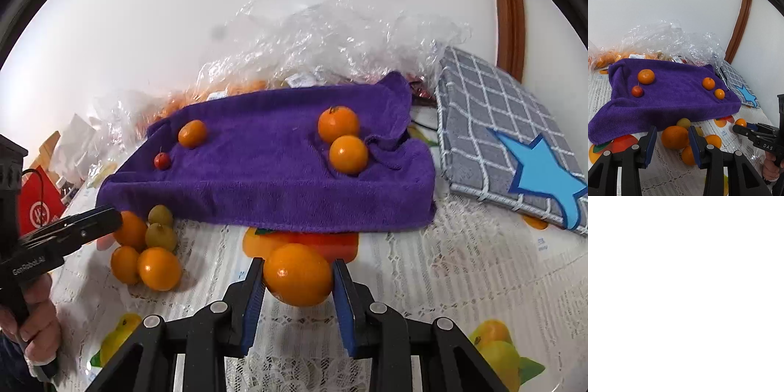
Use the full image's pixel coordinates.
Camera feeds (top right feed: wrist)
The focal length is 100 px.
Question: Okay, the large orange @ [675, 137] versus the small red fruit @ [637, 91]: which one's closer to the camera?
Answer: The large orange.

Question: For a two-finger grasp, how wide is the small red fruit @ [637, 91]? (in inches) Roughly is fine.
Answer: 1 in.

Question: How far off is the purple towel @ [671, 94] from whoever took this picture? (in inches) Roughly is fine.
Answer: 9 in.

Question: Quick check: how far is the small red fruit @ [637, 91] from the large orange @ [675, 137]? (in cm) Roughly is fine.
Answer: 12 cm.

